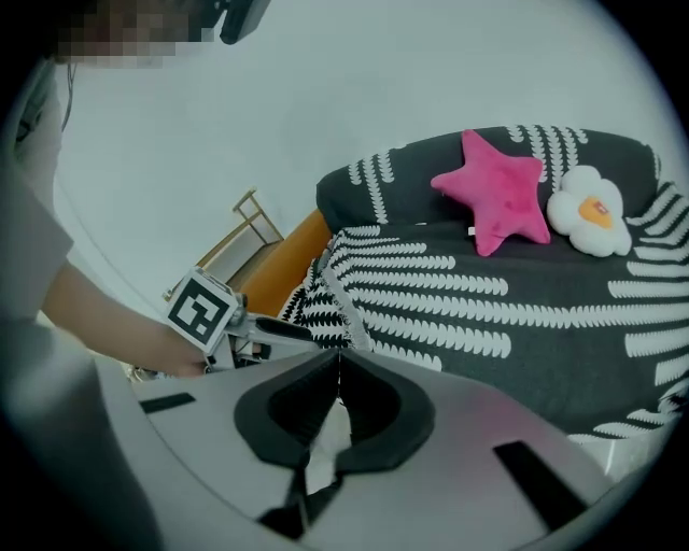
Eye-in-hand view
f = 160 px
Input: What depth would a depth sensor at the camera report for the surface at <285, 208>?
Output: 40.0 inches.
Input: What depth would a depth sensor at the camera report for the surface at <286, 270>?
Output: 23.1 inches.
Input: am i right that the surface at <421, 227> is further from camera than the surface at <301, 177>
Output: No.
Input: How far away from the viewer does the surface at <250, 328> sit?
Output: 6.9 inches.
Input: Estimate, in the real 3D scene, the distance from the surface at <258, 379> to the surface at <419, 231>.
Output: 24.3 inches.
Input: Is the surface at <258, 379> nearer than 3.6 inches to the camera or not?
Output: Yes.
Input: What's the depth of the surface at <419, 231> in this frame?
Output: 21.8 inches.
